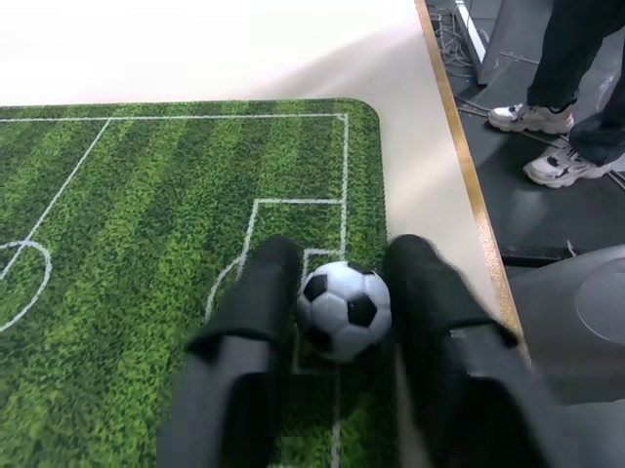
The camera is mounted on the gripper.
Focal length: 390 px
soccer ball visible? Yes
